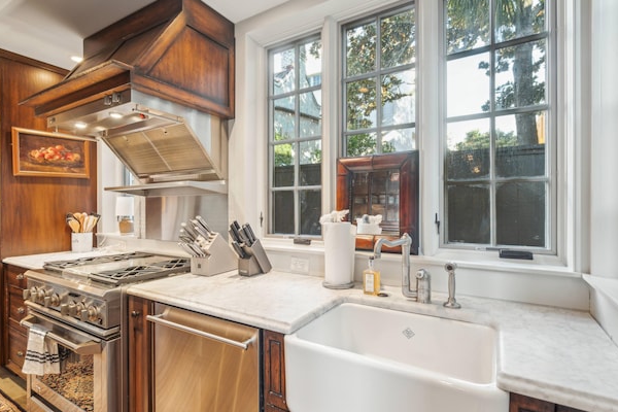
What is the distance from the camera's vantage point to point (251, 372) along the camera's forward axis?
1186 mm

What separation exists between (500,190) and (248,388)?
54.1 inches

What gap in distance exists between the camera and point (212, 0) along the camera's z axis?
1.92 m

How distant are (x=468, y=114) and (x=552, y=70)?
14.4 inches

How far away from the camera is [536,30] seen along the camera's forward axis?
4.78ft

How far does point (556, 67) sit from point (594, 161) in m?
0.49

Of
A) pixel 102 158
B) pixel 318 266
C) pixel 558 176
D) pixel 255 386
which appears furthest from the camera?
pixel 102 158

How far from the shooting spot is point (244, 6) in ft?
6.51

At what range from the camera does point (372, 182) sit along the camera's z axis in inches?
67.1

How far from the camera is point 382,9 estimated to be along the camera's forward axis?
1.82 meters

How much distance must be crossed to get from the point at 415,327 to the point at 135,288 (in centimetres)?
130

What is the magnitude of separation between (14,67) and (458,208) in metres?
3.42

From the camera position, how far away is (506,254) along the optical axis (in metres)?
1.45

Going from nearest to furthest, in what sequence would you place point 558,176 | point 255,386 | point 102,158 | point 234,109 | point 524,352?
point 524,352, point 255,386, point 558,176, point 234,109, point 102,158

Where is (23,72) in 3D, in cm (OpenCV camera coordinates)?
(-232, -109, 261)

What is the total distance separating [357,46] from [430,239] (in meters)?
1.21

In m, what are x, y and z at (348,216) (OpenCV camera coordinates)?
(0.22, 0.06, 1.76)

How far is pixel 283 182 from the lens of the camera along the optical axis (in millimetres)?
2182

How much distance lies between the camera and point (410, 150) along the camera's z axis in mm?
1650

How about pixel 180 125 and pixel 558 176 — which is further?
pixel 180 125

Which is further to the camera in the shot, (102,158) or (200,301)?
(102,158)

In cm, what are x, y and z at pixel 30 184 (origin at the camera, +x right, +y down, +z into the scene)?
(-232, -18, 268)

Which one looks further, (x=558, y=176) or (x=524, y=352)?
(x=558, y=176)
